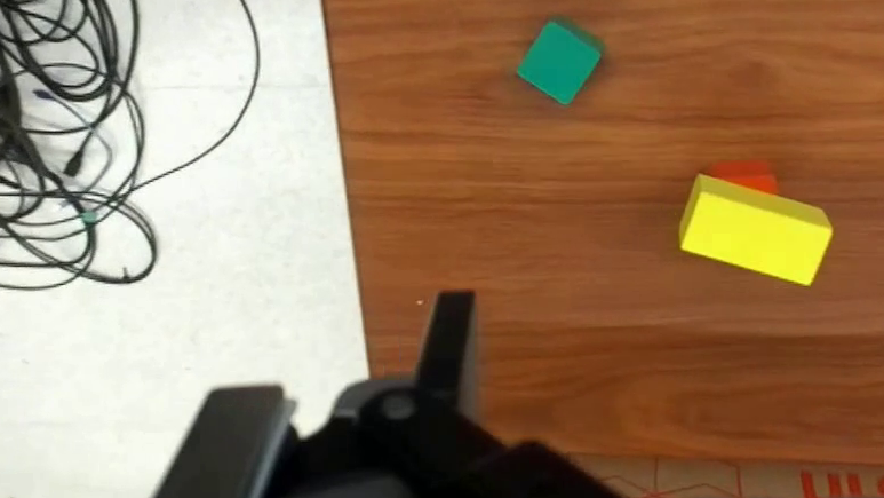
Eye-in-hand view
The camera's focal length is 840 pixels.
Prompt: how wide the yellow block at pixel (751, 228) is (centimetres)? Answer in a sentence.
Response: In reality, the yellow block at pixel (751, 228) is 3.5 cm wide.

